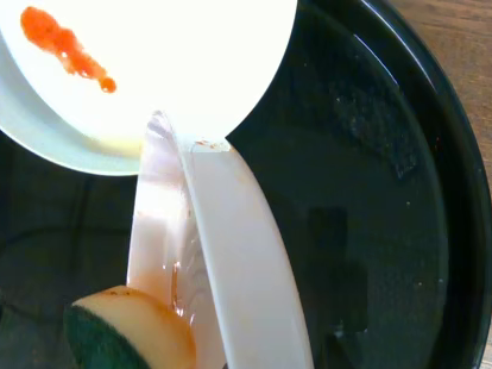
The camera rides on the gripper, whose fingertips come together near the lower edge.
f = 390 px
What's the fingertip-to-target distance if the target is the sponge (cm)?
Looks like 7.9 centimetres.
